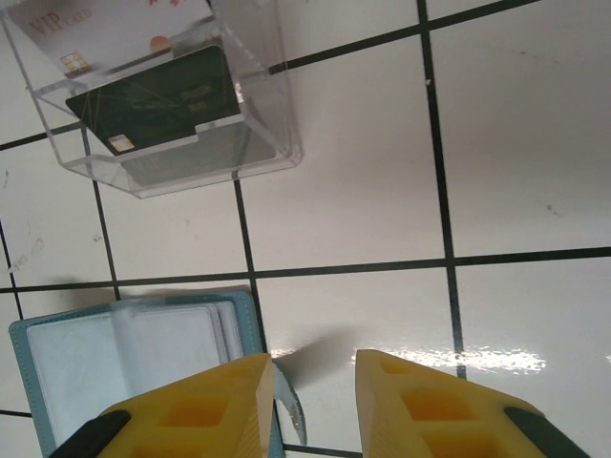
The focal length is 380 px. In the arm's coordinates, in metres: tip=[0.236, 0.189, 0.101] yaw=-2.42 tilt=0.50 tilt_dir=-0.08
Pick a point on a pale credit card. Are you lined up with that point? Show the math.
Pale credit card: at (86, 35)
Where the gripper would land: (382, 284)
Error right in the image ≈ -0.113 m
Error up in the image ≈ 0.113 m
Image right, in the arm's axes = (cos(yaw), sin(yaw)) = (cos(-2.42), sin(-2.42)) = (-0.751, -0.661)
Image up, in the arm's axes = (-sin(yaw), cos(yaw)) = (0.661, -0.751)
Move = error right × image right + error up × image up = -0.113 × (-0.751, -0.661) + 0.113 × (0.661, -0.751) = (0.160, -0.010) m
Target = tip + move = (0.236, 0.189) + (0.160, -0.010) = (0.396, 0.179) m
Length of the move = √(0.160² + (-0.010)²) = 0.160 m
Lined up (within 0.02 m)? 0.160 ≥ 0.02, so no
